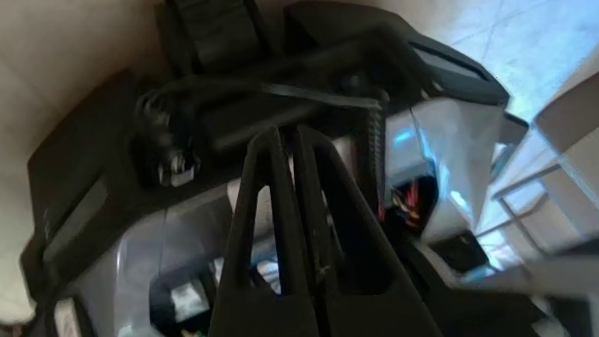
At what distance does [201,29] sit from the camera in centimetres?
41.3

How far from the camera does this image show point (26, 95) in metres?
0.508

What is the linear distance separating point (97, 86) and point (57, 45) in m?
0.073

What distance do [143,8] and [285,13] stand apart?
152mm

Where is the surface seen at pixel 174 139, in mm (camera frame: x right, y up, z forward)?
(-88, 20, 345)

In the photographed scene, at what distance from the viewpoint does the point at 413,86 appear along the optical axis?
420 mm

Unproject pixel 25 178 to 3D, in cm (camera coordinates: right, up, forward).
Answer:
(-34.7, -1.3, 60.5)

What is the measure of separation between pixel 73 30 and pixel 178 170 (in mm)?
234

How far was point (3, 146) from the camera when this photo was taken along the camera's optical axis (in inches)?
21.59

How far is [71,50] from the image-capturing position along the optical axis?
49.1 centimetres

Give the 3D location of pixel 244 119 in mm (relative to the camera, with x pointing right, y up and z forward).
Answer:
(-40, 35, 360)

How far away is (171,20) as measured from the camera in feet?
1.442

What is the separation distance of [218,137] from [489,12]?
577mm

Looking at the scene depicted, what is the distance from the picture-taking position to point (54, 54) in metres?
0.486

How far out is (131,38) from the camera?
51.5 centimetres

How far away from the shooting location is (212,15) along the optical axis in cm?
42.0

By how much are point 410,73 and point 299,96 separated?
0.104 metres
